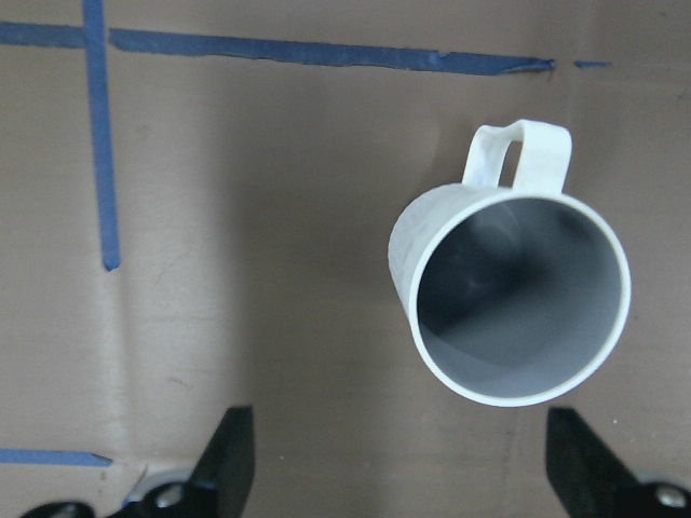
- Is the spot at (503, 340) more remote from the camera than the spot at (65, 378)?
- No.
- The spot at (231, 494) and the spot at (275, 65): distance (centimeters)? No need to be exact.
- 21 centimeters.
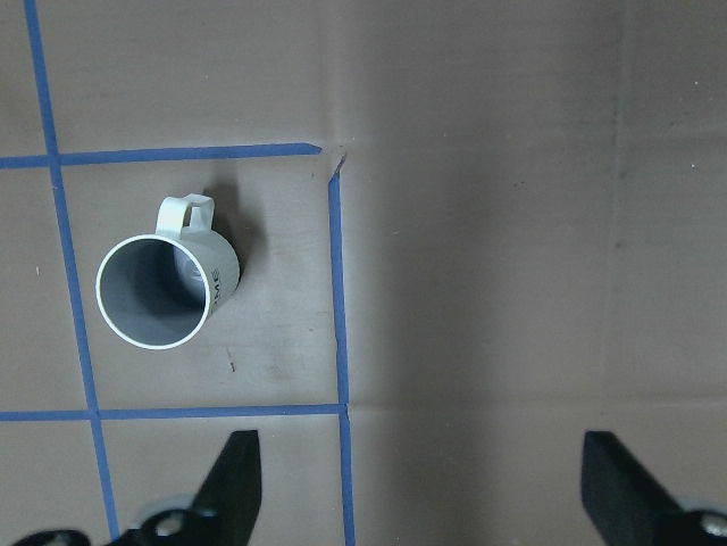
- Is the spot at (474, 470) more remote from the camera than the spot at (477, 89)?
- Yes.
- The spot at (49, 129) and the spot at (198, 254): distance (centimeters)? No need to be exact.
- 19 centimeters.
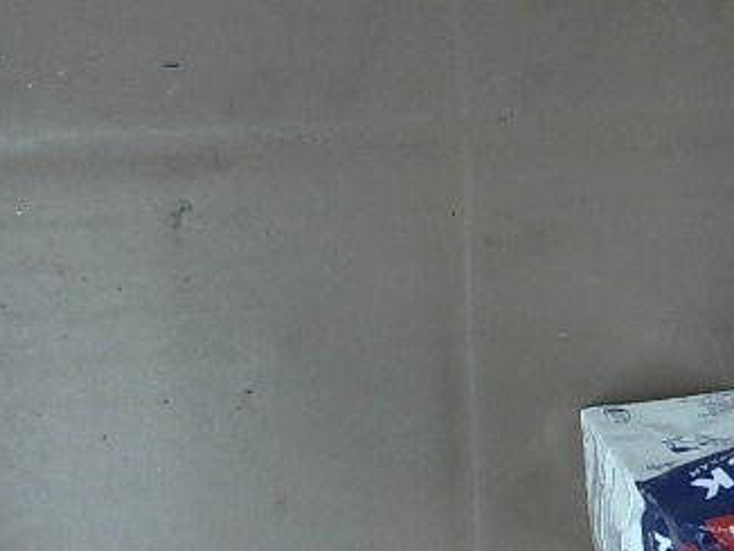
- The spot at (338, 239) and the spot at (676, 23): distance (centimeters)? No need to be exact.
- 17 centimeters.
